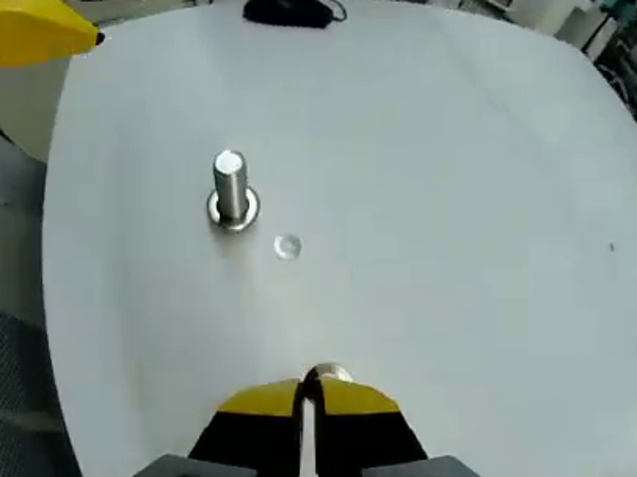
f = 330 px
Please report the distance between the lens and pixel (430, 363). Don't use digits. -> eight inches
What depth would a depth sensor at the camera report for pixel (105, 300)? Don't use digits. -> eight inches
Depth estimate for pixel (289, 264), please. Don't use digits. -> nine inches
